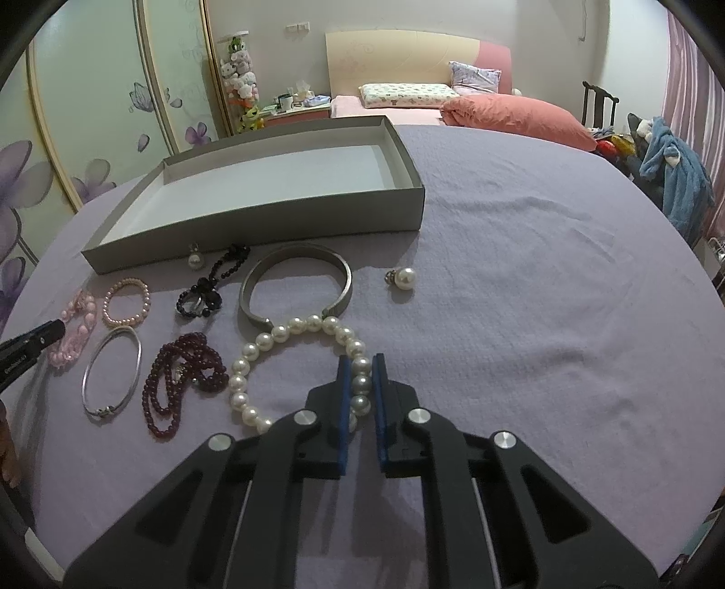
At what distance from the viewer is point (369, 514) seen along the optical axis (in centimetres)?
8.7

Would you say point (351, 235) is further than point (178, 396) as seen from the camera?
Yes

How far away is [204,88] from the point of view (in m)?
1.326

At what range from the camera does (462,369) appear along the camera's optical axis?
0.415 feet

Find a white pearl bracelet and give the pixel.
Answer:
(295, 328)

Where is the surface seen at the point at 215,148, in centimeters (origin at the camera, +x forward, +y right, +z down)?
(30.5, -20.1, -20.2)

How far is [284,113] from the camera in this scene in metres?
1.558

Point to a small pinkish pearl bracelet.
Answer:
(127,302)

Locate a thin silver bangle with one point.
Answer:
(111, 376)

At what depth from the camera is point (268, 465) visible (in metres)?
0.058

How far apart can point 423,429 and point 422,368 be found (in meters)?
0.058

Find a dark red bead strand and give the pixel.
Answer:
(181, 376)

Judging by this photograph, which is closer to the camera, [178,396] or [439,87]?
[178,396]

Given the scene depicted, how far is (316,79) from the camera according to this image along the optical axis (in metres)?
1.622

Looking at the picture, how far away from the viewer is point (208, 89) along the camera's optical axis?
4.527 feet

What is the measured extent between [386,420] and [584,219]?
277mm

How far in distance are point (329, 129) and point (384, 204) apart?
20.7 cm

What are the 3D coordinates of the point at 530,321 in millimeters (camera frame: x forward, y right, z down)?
(140, 98, 15)

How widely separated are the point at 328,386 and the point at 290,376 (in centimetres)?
3.9

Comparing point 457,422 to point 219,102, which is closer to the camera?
point 457,422

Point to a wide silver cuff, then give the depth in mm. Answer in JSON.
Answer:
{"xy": [297, 282], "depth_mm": 169}

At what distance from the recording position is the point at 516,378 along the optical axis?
0.120 m

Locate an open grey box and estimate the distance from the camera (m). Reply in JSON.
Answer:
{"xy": [271, 226], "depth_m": 0.179}
